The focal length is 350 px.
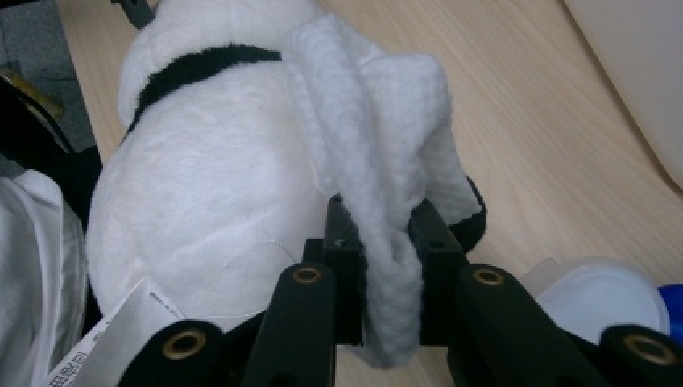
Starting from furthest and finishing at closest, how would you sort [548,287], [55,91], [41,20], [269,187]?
1. [41,20]
2. [55,91]
3. [548,287]
4. [269,187]

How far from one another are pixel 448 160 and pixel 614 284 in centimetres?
12.3

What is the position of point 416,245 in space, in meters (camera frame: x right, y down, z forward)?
(0.018, 0.012, 0.083)

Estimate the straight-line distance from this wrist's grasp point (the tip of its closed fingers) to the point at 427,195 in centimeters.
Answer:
2.1

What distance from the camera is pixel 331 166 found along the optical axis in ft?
0.321

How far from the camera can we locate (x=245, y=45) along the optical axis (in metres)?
0.159

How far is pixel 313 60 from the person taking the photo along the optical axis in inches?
3.69

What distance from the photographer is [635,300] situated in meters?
0.165

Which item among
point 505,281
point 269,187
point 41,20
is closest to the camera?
point 505,281

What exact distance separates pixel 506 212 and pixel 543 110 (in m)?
0.090

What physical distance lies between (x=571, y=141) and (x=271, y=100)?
0.225 meters

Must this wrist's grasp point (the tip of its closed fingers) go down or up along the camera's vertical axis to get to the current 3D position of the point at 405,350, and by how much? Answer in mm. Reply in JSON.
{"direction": "down", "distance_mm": 30}

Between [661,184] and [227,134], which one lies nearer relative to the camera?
[227,134]

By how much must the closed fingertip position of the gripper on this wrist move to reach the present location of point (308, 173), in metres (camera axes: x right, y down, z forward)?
(-0.020, -0.014, 0.013)

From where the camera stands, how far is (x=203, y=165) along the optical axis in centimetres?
13.0

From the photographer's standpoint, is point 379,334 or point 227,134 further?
point 227,134

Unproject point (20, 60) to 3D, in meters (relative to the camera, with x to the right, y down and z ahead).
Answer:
(-1.109, -0.459, 1.204)

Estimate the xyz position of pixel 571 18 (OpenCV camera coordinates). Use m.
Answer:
(0.196, -0.149, 0.296)

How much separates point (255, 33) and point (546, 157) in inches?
8.33

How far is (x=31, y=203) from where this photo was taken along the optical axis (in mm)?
323

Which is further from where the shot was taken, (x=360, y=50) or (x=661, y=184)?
(x=661, y=184)

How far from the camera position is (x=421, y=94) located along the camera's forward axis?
0.093 m

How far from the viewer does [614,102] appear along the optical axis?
26.3 cm

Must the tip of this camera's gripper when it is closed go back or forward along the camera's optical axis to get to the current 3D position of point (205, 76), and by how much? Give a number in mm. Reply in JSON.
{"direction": "forward", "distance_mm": 38}

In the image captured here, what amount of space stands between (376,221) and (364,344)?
3.1cm

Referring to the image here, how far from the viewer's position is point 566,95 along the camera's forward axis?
26.7 cm

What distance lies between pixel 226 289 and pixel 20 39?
5.483 ft
